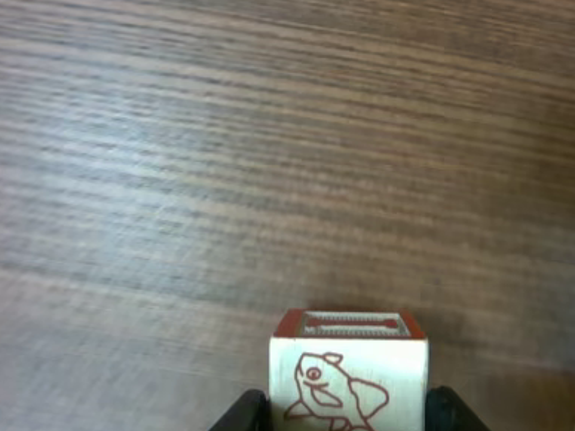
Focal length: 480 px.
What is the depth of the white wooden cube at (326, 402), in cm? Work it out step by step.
Actual size ≈ 2.9 cm
Edges: (270, 402), (423, 404)
Size in pixels = sqrt((423 - 270)^2 + (404 - 402)^2) = 153 px
Depth = focal length * actual size / size in pixels = 480 * 2.9 / 153 = 9.1 cm
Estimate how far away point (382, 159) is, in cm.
12.7
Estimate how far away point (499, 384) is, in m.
0.128
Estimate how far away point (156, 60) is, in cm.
12.8
